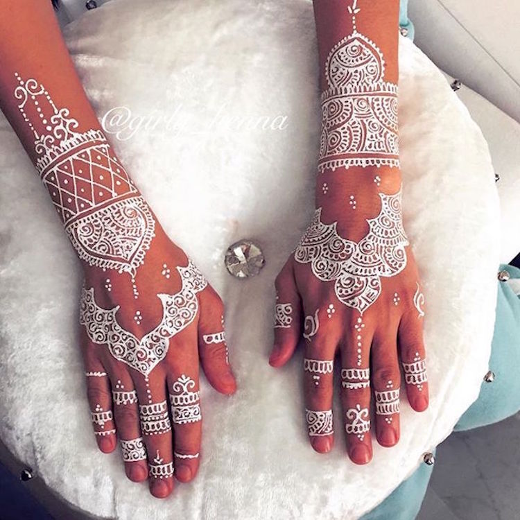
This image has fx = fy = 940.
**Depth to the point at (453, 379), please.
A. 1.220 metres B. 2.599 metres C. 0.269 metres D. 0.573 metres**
D. 0.573 metres

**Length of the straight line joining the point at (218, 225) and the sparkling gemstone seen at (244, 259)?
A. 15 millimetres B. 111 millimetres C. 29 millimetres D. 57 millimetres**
C. 29 millimetres

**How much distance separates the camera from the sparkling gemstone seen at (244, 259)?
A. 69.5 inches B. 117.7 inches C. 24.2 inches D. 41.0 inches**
C. 24.2 inches

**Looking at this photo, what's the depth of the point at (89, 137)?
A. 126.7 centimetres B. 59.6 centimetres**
B. 59.6 centimetres

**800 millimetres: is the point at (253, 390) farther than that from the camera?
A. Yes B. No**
B. No

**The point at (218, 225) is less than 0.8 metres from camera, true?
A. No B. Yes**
B. Yes

